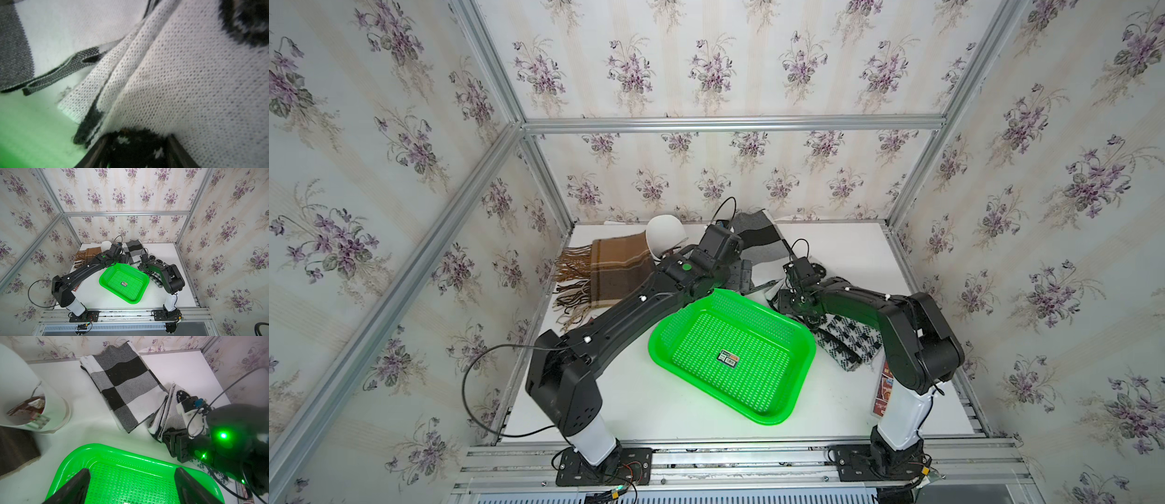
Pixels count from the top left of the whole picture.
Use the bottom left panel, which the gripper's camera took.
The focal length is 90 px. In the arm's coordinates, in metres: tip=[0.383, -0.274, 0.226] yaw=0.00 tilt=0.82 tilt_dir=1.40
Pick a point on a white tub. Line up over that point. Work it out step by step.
White tub: pixel (22, 386)
Where the gripper would land: (120, 460)
Offset right in the image ≈ -0.221 m
Offset up in the image ≈ 0.142 m
Image right, in the arm's axes = (cos(yaw), sin(yaw)) = (cos(0.00), sin(0.00)) = (1.000, 0.000)
Image up, in the arm's axes = (-sin(yaw), cos(yaw)) = (0.000, 1.000)
Move = offset right × image right + offset up × image up = -0.221 × (1.000, 0.000) + 0.142 × (0.000, 1.000) = (-0.221, 0.142) m
Goal = tip + move = (0.383, -0.274) + (-0.221, 0.142) = (0.162, -0.132) m
Length of the move = √((-0.221)² + 0.142²) = 0.263 m
Lined up to begin with (within 0.02 m)? 0.263 ≥ 0.02, so no
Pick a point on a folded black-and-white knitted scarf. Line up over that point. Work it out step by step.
Folded black-and-white knitted scarf: pixel (167, 411)
Where the gripper would land: (120, 460)
Offset right in the image ≈ 0.159 m
Offset up in the image ≈ 0.153 m
Image right, in the arm's axes = (cos(yaw), sin(yaw)) = (cos(0.00), sin(0.00)) = (1.000, 0.000)
Image up, in the arm's axes = (-sin(yaw), cos(yaw)) = (0.000, 1.000)
Move = offset right × image right + offset up × image up = 0.159 × (1.000, 0.000) + 0.153 × (0.000, 1.000) = (0.159, 0.153) m
Goal = tip + move = (0.383, -0.274) + (0.159, 0.153) = (0.542, -0.121) m
Length of the move = √(0.159² + 0.153²) = 0.221 m
Lined up to begin with (within 0.02 m)? 0.221 ≥ 0.02, so no
